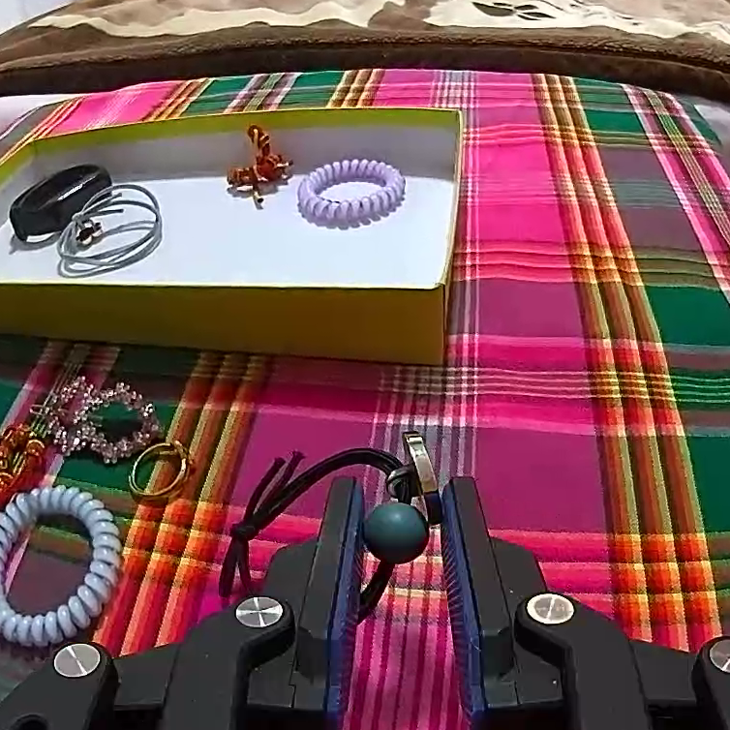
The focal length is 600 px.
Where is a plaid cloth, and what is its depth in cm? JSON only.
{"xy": [640, 402], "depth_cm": 19.1}
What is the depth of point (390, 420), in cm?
19.1
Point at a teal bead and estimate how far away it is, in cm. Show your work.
Location: (392, 529)
Endpoints: (372, 509), (418, 555)
Size in pixels = sqrt((418 - 372)^2 + (555 - 509)^2) = 65 px
Physical size: about 1.2 cm
Depth = focal length * physical size / size in pixels = 600 * 1.2 / 65 = 11.1 cm
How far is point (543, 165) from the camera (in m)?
0.306
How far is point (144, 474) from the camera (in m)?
0.179
